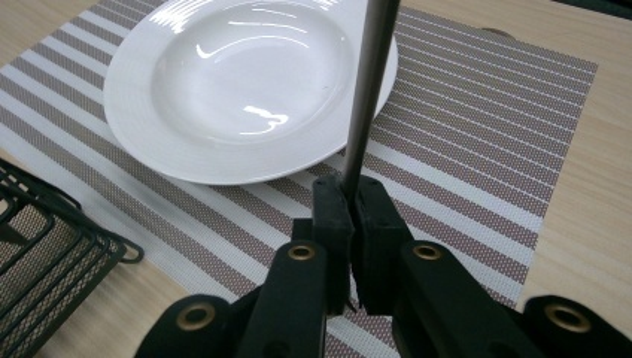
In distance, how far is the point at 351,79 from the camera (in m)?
0.23

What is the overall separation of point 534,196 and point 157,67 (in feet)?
0.93

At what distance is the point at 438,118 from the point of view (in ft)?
0.78

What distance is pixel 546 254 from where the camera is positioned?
0.616ft

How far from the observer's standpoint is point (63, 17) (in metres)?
0.33

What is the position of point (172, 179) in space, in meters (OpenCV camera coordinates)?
(-0.102, 0.001, 0.229)

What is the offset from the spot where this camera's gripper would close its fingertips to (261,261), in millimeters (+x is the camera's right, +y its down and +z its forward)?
(-42, 44, 85)

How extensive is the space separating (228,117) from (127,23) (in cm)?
18.2

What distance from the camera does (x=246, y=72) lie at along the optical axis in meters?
0.27

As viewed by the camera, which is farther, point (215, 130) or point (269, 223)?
point (215, 130)

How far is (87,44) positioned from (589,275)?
437 mm

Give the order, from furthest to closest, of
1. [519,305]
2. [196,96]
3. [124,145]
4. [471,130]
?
[196,96]
[471,130]
[124,145]
[519,305]

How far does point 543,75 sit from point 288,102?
0.20 m

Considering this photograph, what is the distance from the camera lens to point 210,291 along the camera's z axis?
7.53 inches

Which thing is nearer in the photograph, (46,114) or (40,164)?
(40,164)

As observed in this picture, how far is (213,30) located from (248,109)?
0.292 ft

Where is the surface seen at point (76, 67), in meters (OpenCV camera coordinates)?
(-0.219, -0.101, 0.295)

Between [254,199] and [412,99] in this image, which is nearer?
[254,199]

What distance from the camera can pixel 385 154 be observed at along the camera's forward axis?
0.23m

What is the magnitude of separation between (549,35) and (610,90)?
6.8 cm

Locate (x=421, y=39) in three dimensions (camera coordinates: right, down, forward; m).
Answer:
(0.092, -0.121, 0.281)

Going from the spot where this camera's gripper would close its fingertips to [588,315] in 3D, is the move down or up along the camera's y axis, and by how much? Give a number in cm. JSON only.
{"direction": "down", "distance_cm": 1.7}

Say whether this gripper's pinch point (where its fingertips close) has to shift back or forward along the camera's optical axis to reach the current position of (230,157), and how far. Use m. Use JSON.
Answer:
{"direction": "forward", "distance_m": 0.090}

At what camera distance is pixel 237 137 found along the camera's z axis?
0.23 metres

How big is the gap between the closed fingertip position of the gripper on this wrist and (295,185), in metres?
0.11

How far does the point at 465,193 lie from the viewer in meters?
0.21

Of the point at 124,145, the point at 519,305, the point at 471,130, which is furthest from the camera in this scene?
the point at 471,130
